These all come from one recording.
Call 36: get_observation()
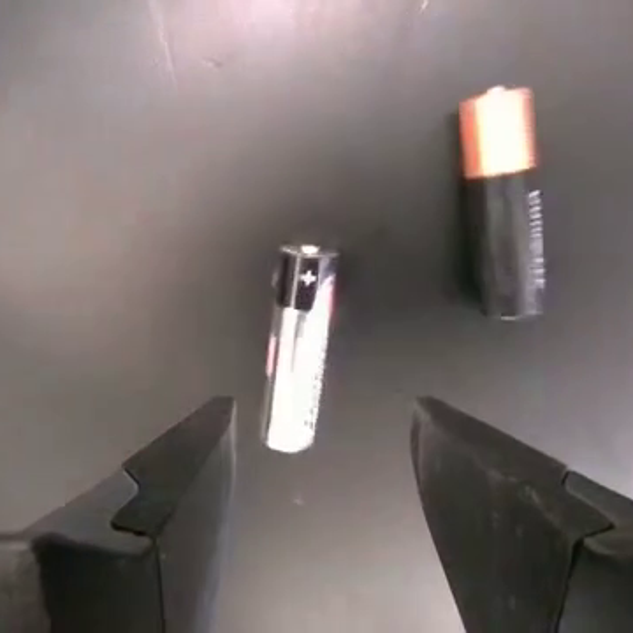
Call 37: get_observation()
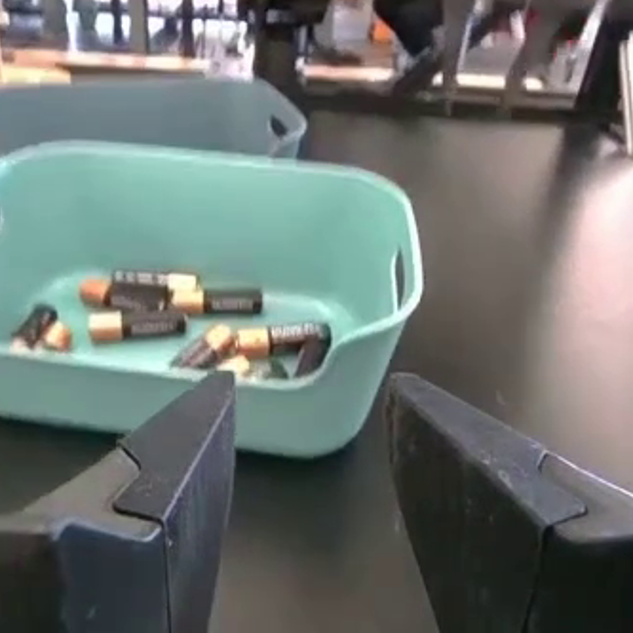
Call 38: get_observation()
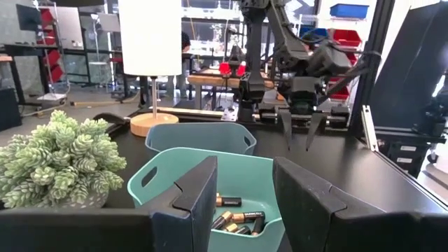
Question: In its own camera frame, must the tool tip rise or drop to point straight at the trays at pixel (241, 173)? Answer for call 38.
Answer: down

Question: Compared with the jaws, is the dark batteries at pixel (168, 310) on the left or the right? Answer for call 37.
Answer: left

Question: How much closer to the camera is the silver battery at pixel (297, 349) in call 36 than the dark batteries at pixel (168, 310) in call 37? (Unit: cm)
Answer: 19.4 centimetres

